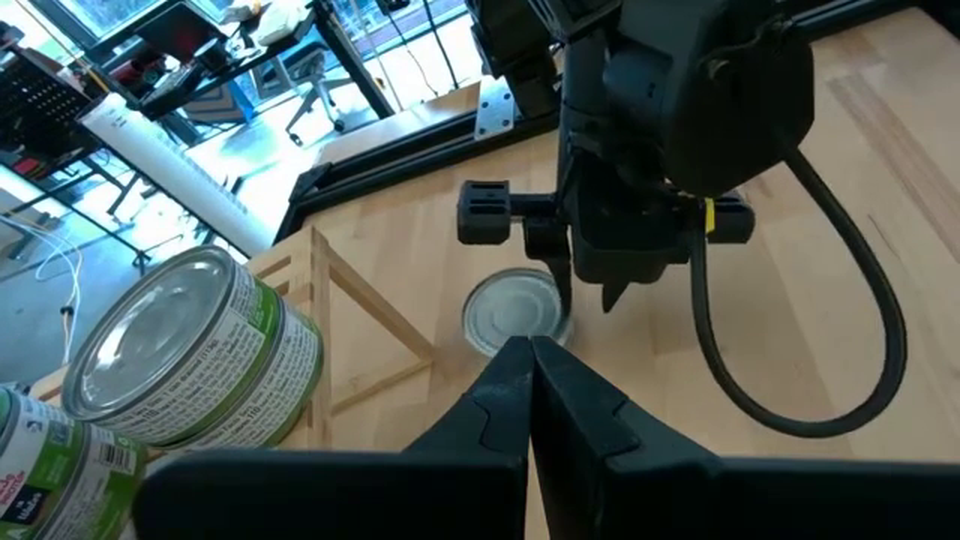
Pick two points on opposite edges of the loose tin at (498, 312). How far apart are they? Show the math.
Actual span ≈ 8.2 cm
Endpoints: (460, 319), (559, 302)
Span in pixels = sqrt((559 - 460)^2 + (319 - 302)^2) = 100 px
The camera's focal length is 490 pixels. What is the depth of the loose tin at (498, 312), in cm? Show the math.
Depth = focal length * actual span / span in pixels = 490 * 8.2 / 100 = 40.2 cm
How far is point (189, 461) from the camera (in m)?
0.035
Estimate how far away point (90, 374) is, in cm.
20.1
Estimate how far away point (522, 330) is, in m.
0.373
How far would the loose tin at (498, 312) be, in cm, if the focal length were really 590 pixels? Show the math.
Depth = focal length * actual span / span in pixels = 590 * 8.2 / 100 = 48.4 cm
